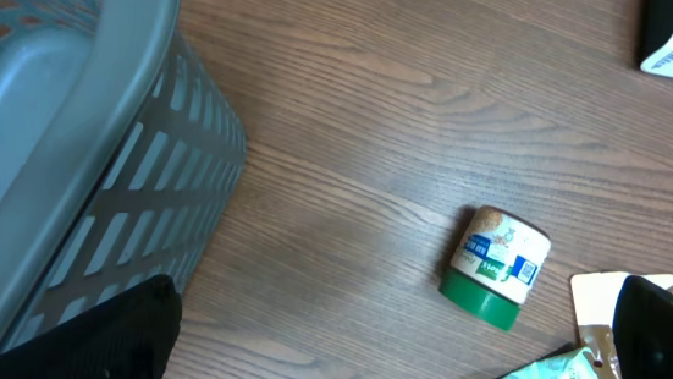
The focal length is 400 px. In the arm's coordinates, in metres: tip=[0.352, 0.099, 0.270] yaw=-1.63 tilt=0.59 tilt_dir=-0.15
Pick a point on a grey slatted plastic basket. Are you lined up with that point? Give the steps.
Grey slatted plastic basket: at (97, 148)
Going straight down, the gripper lands at: (358, 236)
Gap right in the picture ≈ -0.070 m
Gap up in the picture ≈ 0.036 m
Picture right, in the arm's axes = (cos(yaw), sin(yaw)) = (cos(-1.63), sin(-1.63)) = (-0.059, -0.998)
Picture up, in the arm's axes = (-sin(yaw), cos(yaw)) = (0.998, -0.059)
Move = gap right * picture right + gap up * picture up = -0.070 * (-0.059, -0.998) + 0.036 * (0.998, -0.059) = (0.040, 0.068) m
Goal = tip + move = (0.352, 0.099) + (0.040, 0.068) = (0.392, 0.167) m
Distance to move = sqrt(0.040^2 + 0.068^2) = 0.079 m
Lined up (within 0.02 m)? 0.079 >= 0.02, so no
